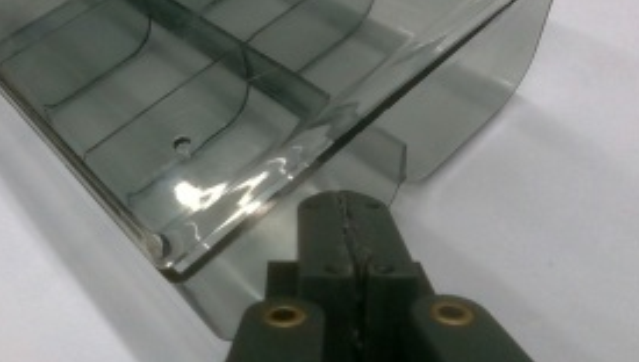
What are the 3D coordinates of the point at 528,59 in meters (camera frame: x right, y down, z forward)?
(0.061, -0.035, 0.152)

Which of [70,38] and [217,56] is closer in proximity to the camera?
[217,56]

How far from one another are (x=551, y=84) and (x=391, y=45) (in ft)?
0.173

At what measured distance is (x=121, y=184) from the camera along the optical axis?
148 mm

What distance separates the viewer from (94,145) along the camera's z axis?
16.4 centimetres

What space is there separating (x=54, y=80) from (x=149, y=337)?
0.110m

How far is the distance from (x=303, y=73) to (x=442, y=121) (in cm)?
6.0

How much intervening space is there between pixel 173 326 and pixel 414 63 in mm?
87

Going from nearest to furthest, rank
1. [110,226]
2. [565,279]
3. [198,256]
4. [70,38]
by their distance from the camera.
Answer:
1. [198,256]
2. [565,279]
3. [110,226]
4. [70,38]

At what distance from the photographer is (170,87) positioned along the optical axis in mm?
177

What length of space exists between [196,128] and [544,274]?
108mm

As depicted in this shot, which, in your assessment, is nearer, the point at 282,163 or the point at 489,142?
the point at 282,163

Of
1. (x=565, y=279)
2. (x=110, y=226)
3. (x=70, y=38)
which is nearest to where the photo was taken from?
(x=565, y=279)

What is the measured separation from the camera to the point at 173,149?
0.514 feet

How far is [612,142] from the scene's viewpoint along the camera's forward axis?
0.493ft

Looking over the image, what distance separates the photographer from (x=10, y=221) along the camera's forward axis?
152mm

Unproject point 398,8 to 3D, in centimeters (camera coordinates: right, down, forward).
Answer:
(2.7, -6.0, 17.9)

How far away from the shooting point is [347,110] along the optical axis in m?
0.103

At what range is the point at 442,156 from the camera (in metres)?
0.147

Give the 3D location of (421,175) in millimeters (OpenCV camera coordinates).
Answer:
(28, -2, 144)

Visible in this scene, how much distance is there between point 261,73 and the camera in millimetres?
151

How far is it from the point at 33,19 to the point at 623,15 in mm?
226

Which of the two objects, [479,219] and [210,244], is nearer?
[210,244]
